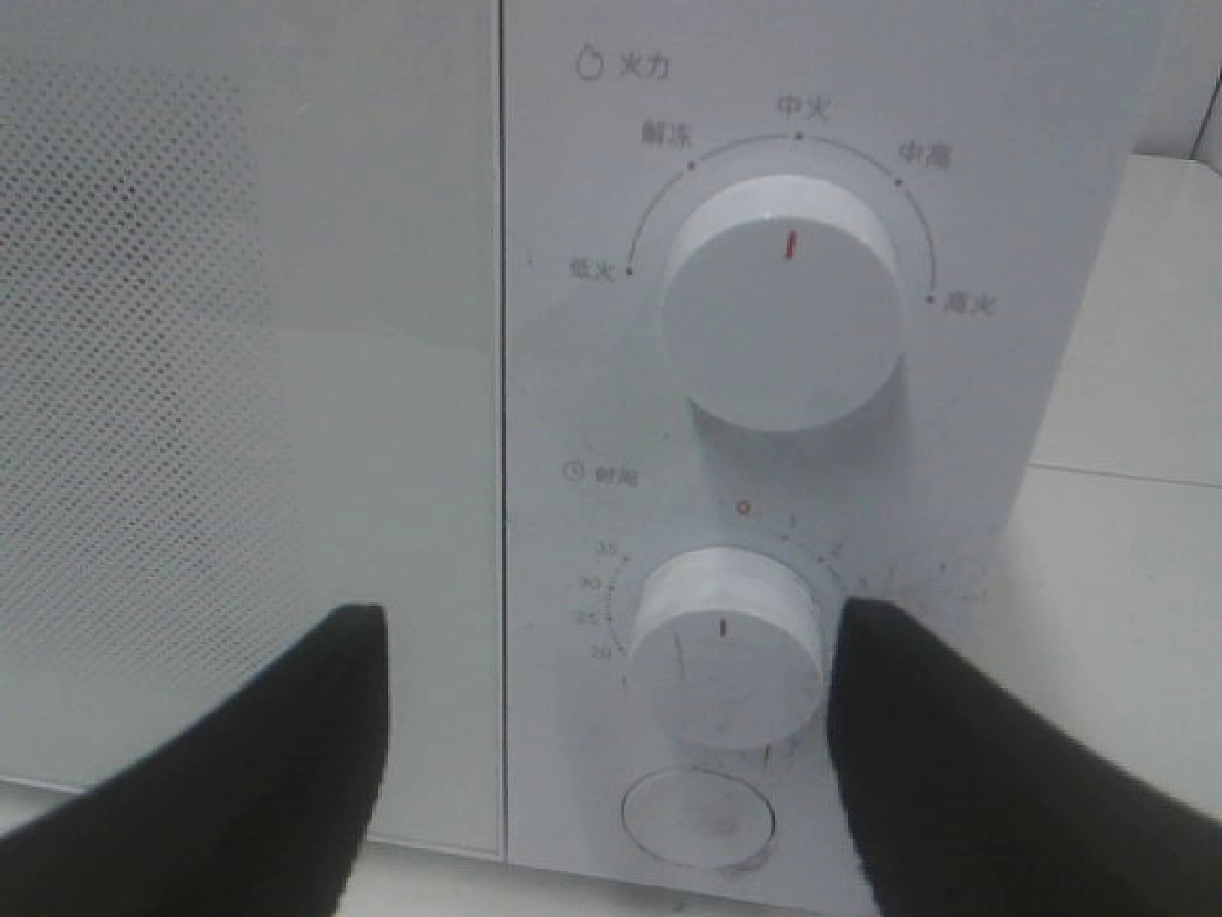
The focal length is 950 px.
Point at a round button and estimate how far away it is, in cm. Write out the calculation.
Location: (697, 820)
Edge pixels: (623, 819), (774, 819)
Size in the image = 774 - 623 = 151 px
True size ~ 3.6 cm
Distance = focal length * true size / size in the image = 950 * 3.6 / 151 = 22.6 cm
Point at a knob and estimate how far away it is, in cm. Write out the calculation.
Location: (783, 297)
Edge pixels: (780, 174), (780, 430)
Size in the image = 430 - 174 = 256 px
True size ~ 4.0 cm
Distance = focal length * true size / size in the image = 950 * 4.0 / 256 = 14.8 cm
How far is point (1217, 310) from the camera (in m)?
0.64
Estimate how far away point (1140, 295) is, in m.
0.66
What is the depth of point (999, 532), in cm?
17.7
